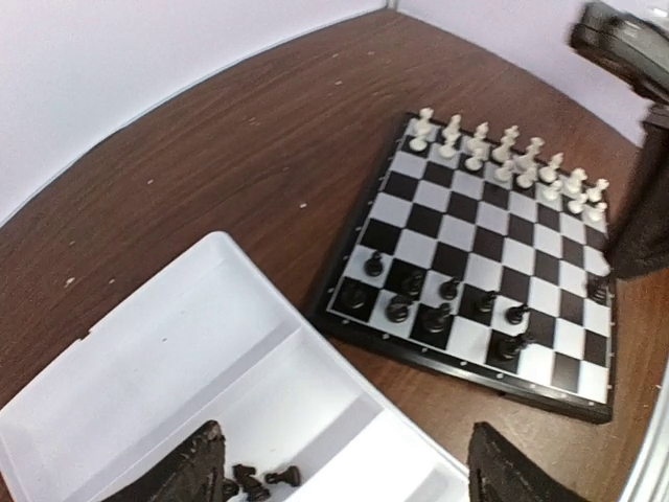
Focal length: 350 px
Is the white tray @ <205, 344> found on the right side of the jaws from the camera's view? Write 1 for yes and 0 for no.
0
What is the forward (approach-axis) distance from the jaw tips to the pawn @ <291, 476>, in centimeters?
6.5 centimeters
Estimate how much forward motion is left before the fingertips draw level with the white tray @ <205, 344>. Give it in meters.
0.144 meters
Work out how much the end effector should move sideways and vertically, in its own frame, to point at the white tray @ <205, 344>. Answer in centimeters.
11.2 centimeters left, 8.0 centimeters down
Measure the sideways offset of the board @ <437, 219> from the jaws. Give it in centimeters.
8.2 centimeters right
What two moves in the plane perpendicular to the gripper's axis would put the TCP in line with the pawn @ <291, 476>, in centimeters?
3.7 centimeters left, 13.1 centimeters down
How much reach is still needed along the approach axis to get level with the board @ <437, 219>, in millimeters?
238 millimeters
